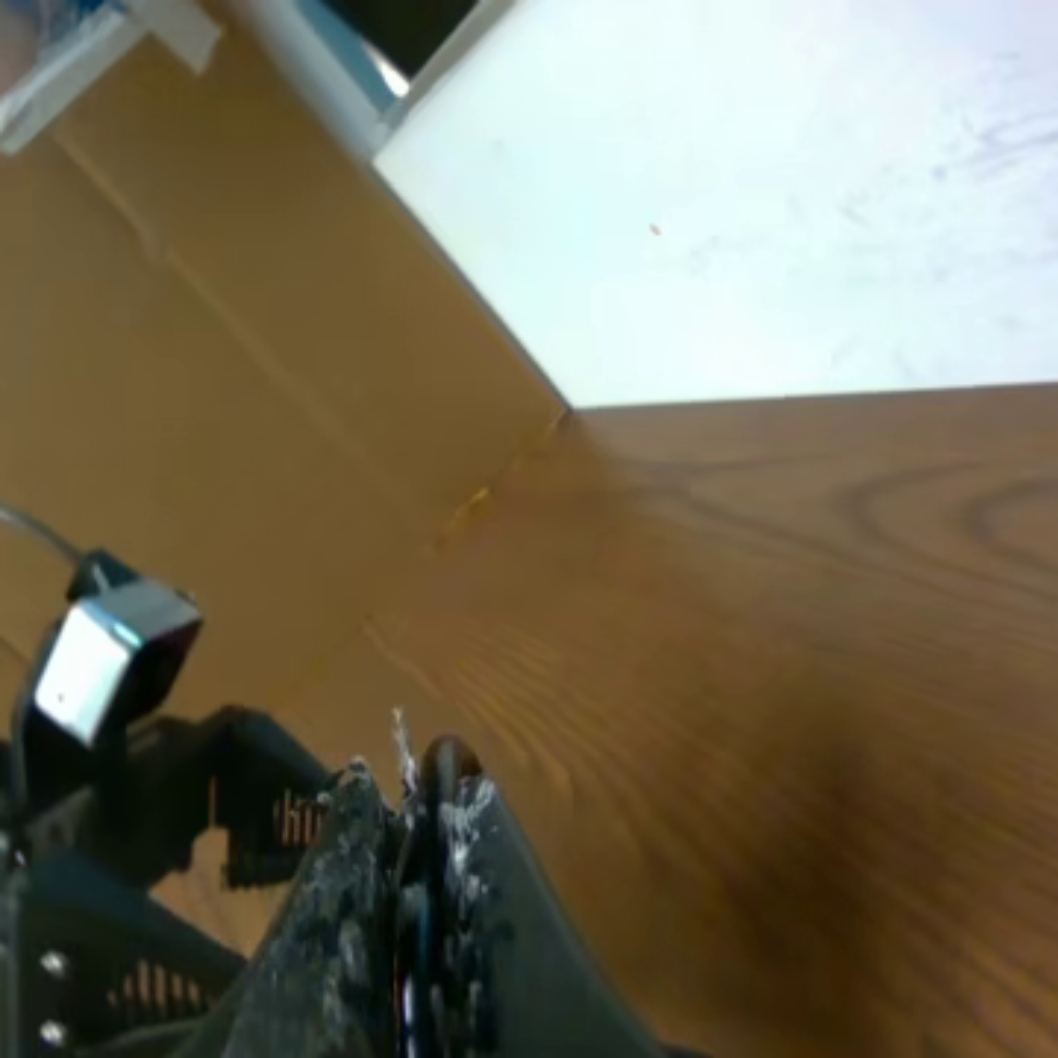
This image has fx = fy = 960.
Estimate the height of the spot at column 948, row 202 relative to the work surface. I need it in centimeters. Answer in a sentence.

It's 12.2 centimetres up.

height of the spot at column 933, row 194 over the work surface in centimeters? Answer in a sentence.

It's 12.8 centimetres up.

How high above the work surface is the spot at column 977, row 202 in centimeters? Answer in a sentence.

Its height is 11.7 centimetres.

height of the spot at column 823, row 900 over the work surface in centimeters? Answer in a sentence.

It's 0.0 centimetres up.

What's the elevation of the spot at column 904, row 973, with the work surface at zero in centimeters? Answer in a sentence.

It's 0.0 centimetres up.

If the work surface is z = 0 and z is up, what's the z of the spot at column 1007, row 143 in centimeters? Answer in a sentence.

It's 14.3 centimetres up.

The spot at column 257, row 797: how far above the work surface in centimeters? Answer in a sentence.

It's 19.1 centimetres up.

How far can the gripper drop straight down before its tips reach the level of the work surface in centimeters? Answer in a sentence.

The tips are 27.3 centimetres up.

